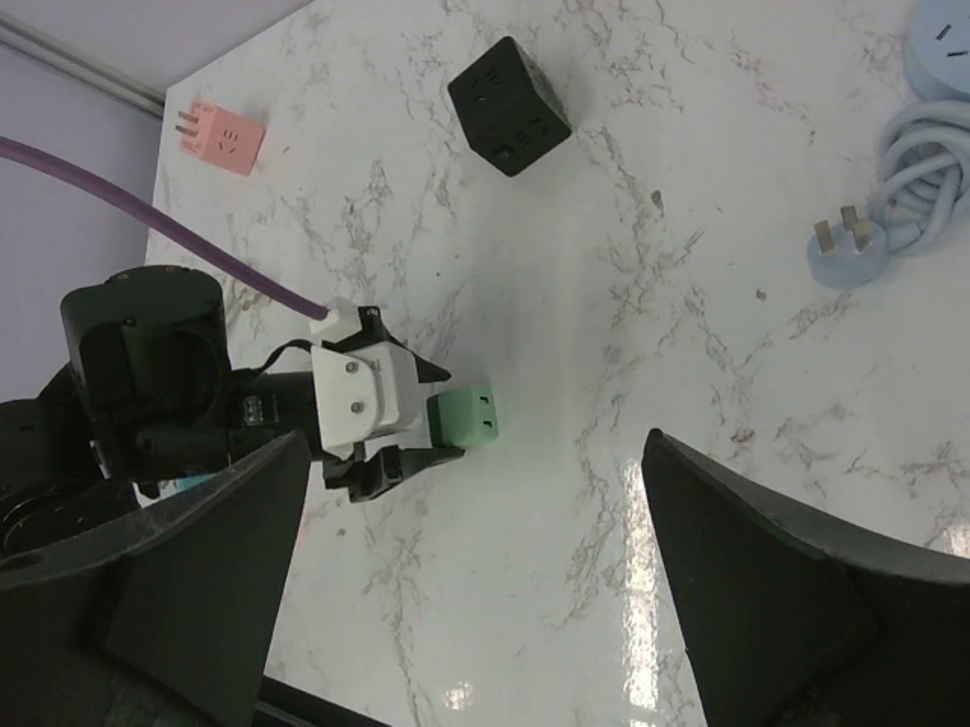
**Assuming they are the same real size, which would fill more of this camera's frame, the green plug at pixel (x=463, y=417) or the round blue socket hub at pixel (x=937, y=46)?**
the round blue socket hub

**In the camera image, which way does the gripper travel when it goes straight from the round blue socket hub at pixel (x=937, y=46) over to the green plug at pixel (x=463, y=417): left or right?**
left

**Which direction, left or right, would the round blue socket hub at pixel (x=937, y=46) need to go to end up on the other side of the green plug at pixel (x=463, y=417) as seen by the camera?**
left

